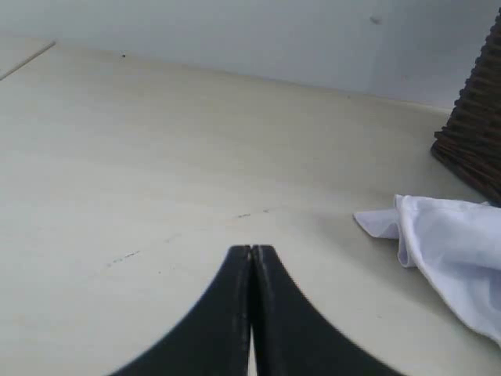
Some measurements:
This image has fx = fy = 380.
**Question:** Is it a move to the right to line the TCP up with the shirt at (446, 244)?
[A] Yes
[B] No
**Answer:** A

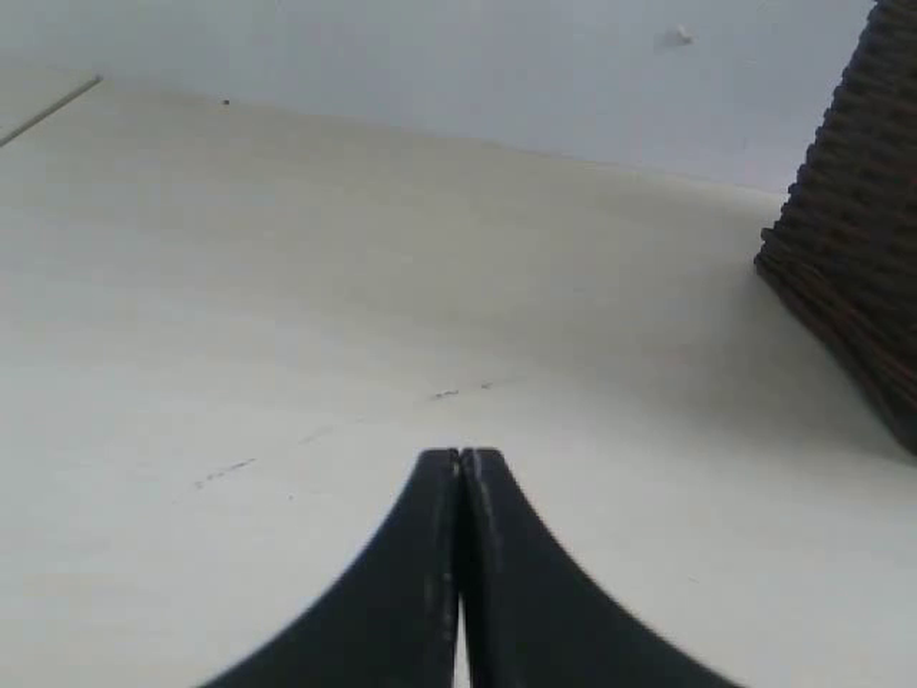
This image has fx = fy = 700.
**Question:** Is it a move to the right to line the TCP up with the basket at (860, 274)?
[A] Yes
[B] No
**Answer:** A

